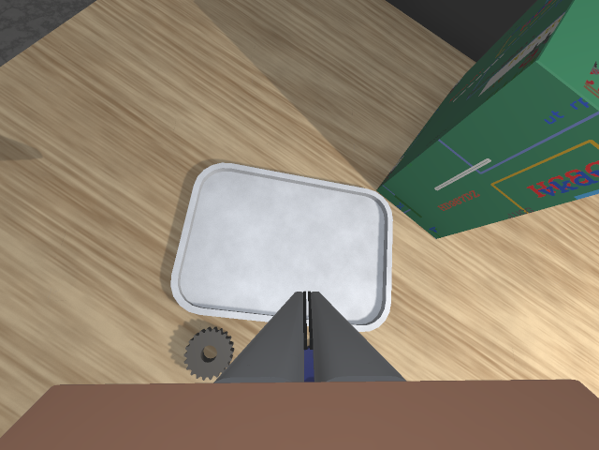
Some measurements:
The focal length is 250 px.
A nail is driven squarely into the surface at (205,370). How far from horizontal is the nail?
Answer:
around 90°
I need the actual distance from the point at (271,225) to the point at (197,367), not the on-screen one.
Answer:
around 6.4 inches
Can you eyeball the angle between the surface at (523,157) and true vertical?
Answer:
around 0°
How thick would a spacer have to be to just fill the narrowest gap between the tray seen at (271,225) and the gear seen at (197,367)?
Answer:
around 0.4 inches
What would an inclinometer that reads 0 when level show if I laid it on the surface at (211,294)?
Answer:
around 0°
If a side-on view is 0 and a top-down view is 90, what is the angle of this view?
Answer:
around 73°
